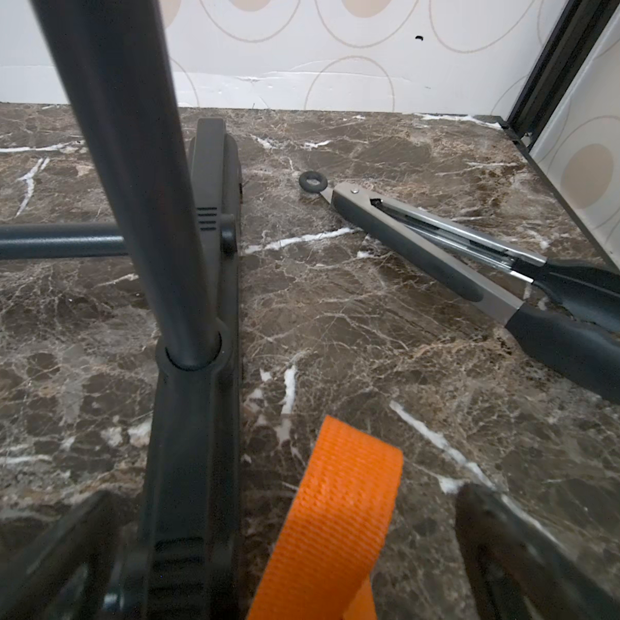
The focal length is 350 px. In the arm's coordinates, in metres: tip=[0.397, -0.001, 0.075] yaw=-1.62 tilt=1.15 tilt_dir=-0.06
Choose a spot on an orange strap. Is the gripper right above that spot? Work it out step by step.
Orange strap: at (335, 514)
Going straight down, the gripper lands at: (289, 505)
Offset right in the image ≈ 0.012 m
Offset up in the image ≈ -0.002 m
Image right, in the arm's axes = (cos(yaw), sin(yaw)) = (cos(-1.62), sin(-1.62)) = (-0.049, -0.999)
Image up, in the arm's axes = (-sin(yaw), cos(yaw)) = (0.999, -0.049)
Move = offset right × image right + offset up × image up = 0.012 × (-0.049, -0.999) + (-0.002) × (0.999, -0.049) = (-0.003, -0.012) m
Goal = tip + move = (0.397, -0.001) + (-0.003, -0.012) = (0.394, -0.013) m
Distance to move = √((-0.003)² + (-0.012)²) = 0.012 m
Lined up (within 0.02 m)? 0.012 < 0.02, so yes
